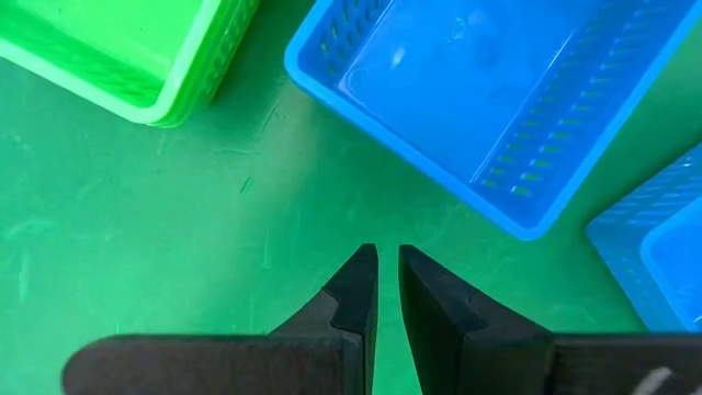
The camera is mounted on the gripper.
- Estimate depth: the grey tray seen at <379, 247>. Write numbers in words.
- no grey tray in view
- Give me the range from the camera to the blue basket seen at <483, 100>. Write numbers in words.
- eighteen centimetres
